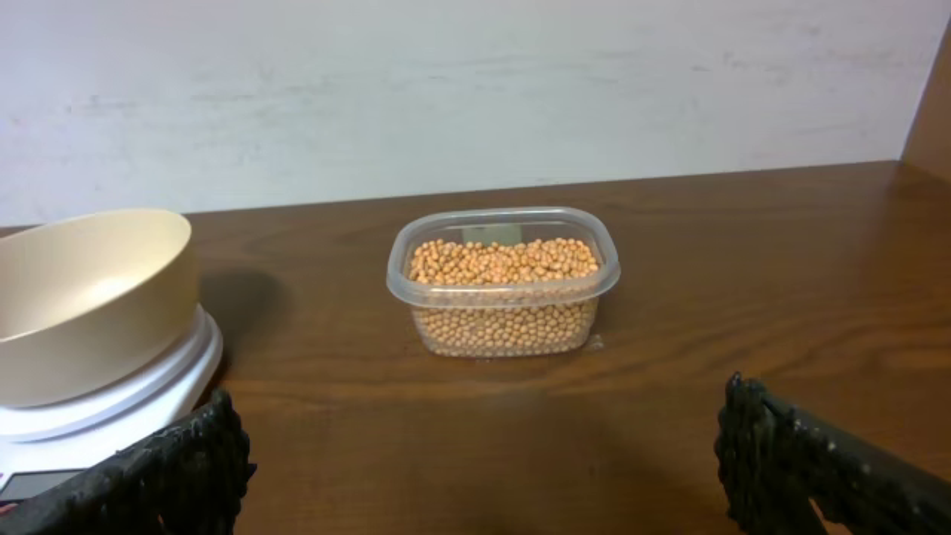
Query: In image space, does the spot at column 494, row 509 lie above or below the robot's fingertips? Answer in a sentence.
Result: In the picture, the spot at column 494, row 509 is below the robot's fingertips.
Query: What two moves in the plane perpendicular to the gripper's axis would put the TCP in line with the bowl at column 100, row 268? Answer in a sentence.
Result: The gripper should go 293 millimeters left and 87 millimeters down.
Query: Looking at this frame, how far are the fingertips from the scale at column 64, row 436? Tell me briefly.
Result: My estimate: 319 millimeters.
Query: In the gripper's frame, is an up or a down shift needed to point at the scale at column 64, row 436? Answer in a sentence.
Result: Move down.
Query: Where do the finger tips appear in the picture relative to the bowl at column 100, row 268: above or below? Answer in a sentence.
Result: In the picture, the finger tips are below the bowl at column 100, row 268.
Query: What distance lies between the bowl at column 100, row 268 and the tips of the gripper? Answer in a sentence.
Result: That's about 405 millimeters.
